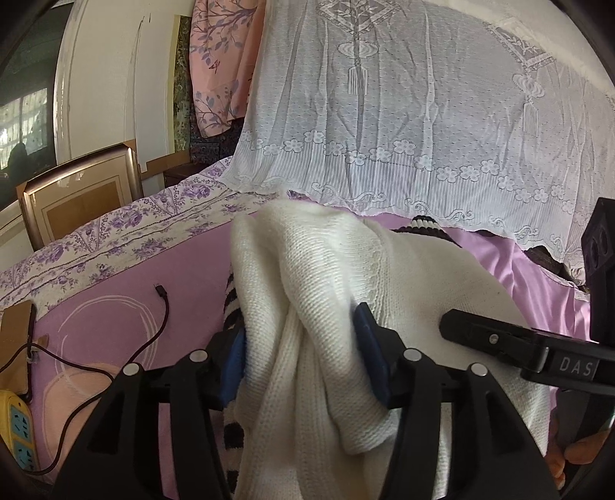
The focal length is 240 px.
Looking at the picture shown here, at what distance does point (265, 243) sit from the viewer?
122 millimetres

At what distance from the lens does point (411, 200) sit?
49.2 centimetres

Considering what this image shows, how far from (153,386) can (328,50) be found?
0.67 m

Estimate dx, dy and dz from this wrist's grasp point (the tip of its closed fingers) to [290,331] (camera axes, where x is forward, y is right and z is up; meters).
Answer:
(-0.037, -0.006, 0.003)

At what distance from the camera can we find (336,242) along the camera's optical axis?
4.94 inches

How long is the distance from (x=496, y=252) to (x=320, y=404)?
1.615 ft

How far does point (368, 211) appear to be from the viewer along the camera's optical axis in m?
0.50

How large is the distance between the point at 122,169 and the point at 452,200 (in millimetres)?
1238

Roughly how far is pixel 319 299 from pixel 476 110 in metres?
0.58

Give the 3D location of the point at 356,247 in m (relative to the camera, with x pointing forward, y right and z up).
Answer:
(0.133, 0.029, 0.003)

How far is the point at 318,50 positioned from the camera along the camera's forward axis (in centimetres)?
43.5

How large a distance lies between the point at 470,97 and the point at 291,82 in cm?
44.5

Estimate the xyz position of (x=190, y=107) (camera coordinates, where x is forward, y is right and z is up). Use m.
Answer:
(0.982, -0.611, 0.782)

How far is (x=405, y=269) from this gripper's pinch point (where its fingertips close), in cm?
6.7

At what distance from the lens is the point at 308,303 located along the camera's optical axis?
0.307 feet

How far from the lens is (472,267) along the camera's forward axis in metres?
0.14

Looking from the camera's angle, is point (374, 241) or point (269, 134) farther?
point (269, 134)

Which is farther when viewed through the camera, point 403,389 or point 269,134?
point 269,134

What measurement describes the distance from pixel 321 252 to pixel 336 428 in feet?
0.25

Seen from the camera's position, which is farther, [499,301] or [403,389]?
[499,301]

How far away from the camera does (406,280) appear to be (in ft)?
0.42

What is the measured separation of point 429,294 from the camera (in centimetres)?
12.5

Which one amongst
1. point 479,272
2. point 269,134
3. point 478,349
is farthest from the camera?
point 269,134

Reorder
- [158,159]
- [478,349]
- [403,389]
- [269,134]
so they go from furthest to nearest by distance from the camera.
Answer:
[158,159] > [269,134] > [478,349] > [403,389]

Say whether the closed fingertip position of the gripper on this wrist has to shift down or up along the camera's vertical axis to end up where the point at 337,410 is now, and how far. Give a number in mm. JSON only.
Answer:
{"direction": "down", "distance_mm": 23}

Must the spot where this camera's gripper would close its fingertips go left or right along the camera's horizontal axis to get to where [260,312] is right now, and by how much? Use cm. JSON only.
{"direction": "left", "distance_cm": 1.9}

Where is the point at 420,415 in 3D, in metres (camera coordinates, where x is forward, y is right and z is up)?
(0.048, 0.032, -0.044)
